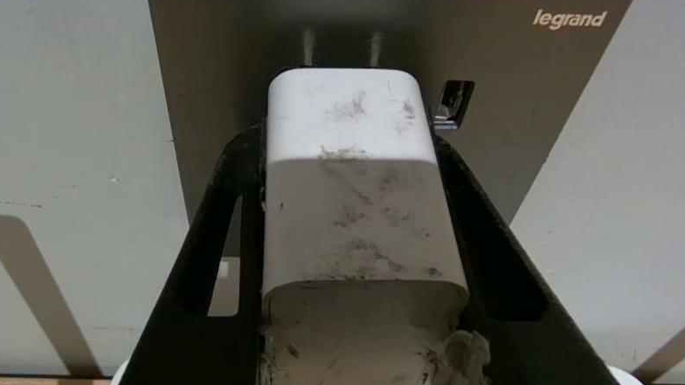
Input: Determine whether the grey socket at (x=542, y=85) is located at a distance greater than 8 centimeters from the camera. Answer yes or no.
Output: Yes.
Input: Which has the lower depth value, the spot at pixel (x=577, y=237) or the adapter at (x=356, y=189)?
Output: The adapter at (x=356, y=189).
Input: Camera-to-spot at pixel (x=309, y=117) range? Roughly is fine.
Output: 11 centimeters.
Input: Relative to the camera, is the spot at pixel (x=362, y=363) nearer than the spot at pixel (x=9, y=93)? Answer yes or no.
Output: Yes.
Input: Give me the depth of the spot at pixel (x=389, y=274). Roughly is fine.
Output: 9 centimeters.
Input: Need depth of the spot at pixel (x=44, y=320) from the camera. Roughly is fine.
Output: 22 centimeters.
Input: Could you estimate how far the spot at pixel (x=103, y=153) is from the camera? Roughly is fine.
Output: 15 centimeters.
